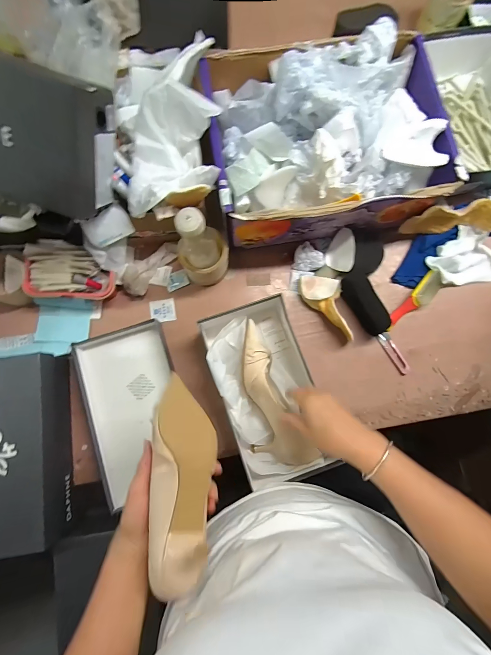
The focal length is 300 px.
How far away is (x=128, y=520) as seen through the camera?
0.356m

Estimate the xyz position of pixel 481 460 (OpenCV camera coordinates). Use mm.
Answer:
(789, 445, 1011)

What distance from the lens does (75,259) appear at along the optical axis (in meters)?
0.541

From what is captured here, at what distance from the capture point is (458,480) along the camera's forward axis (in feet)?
3.171

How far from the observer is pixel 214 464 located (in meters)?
0.385

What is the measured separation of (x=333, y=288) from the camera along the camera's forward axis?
22.94 inches

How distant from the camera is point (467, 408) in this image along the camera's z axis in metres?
0.580

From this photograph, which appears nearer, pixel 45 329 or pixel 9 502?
pixel 9 502

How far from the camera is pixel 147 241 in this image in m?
0.605

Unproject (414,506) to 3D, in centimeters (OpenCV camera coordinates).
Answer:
(18.7, 19.8, 33.4)

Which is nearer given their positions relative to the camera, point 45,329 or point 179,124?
point 179,124

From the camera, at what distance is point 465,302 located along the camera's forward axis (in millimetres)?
611

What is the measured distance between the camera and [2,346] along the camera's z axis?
1.902 feet

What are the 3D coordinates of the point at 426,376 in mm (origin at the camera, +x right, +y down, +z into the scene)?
(356, 95, 592)

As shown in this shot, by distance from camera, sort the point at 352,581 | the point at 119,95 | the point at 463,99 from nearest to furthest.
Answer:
the point at 352,581
the point at 119,95
the point at 463,99

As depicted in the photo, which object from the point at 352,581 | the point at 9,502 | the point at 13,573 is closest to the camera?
the point at 352,581

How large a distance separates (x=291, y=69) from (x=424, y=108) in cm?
24.4

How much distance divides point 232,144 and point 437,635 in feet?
2.237

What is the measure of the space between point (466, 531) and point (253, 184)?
0.554 m

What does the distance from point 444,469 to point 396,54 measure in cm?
112.1

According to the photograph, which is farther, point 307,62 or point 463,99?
point 463,99

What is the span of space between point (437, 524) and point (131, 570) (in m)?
0.337

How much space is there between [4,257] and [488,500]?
1.528 m
